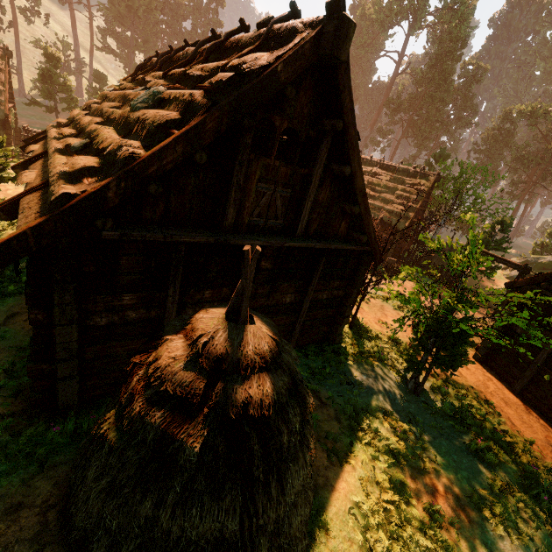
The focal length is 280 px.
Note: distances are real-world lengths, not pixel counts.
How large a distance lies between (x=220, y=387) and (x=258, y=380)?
401mm

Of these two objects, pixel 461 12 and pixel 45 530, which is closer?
pixel 45 530

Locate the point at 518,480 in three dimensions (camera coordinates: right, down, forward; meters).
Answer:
(5.89, 4.98, 6.76)

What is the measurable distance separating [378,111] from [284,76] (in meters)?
60.7

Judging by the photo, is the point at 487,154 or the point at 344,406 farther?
the point at 487,154

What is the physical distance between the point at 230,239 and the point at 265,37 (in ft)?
13.1

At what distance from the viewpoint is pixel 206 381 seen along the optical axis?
9.32 feet

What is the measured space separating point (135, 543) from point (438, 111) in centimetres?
6392

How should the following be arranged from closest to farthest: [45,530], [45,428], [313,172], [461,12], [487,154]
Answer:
1. [45,530]
2. [45,428]
3. [313,172]
4. [461,12]
5. [487,154]

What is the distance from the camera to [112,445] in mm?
2910

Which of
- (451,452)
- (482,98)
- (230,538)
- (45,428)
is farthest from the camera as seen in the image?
(482,98)

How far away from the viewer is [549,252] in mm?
33731

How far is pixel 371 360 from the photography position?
980 centimetres

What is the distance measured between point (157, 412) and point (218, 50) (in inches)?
336

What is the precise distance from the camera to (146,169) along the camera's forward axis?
13.9 feet

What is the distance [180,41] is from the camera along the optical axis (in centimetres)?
5581

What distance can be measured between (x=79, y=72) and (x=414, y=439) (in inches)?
2748

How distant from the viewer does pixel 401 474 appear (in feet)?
20.2

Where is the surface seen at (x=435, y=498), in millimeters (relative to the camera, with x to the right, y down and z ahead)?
(3395, 4723, 5904)

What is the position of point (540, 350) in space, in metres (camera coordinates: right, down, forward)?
(9.43, 2.68, 9.94)

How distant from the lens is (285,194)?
6.63m

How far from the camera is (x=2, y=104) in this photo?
21479mm

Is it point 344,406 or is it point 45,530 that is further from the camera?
point 344,406
